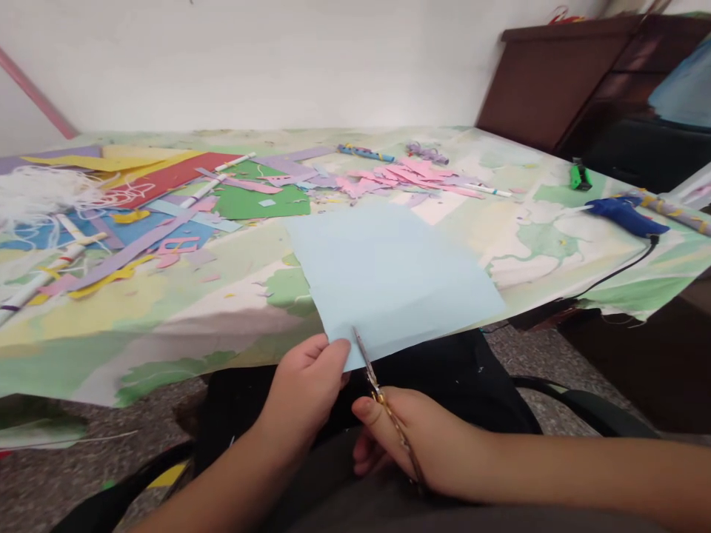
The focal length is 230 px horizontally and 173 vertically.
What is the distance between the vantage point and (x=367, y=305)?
0.23m

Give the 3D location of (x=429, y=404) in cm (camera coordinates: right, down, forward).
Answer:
(5.7, 14.0, 17.0)

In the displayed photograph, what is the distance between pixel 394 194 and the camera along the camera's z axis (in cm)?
39.8

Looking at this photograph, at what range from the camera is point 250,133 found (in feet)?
2.44

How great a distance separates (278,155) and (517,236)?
55.5 centimetres

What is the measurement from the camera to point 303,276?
25.6 cm

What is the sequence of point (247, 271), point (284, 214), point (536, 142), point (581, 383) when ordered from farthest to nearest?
point (581, 383) > point (536, 142) > point (284, 214) > point (247, 271)

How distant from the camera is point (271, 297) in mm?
235

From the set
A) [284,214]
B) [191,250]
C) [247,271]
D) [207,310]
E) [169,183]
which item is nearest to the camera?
[207,310]

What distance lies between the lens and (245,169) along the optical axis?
48.1 centimetres

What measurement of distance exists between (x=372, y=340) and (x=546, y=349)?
104.0cm

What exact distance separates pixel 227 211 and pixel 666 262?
27.95 inches

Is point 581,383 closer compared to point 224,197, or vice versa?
point 224,197

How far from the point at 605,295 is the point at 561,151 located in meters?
0.50

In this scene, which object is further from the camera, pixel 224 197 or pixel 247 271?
pixel 224 197

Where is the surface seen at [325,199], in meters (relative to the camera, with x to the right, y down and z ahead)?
(-0.048, -0.145, 0.391)

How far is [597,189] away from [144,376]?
0.84 m

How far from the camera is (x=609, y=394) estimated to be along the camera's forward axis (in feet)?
2.33

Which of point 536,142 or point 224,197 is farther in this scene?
point 536,142

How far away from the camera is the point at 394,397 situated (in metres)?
0.18

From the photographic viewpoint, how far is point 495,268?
258 millimetres

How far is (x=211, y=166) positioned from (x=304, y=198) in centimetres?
25.0

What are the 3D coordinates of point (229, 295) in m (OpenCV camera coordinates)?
(-0.123, 0.038, 0.242)
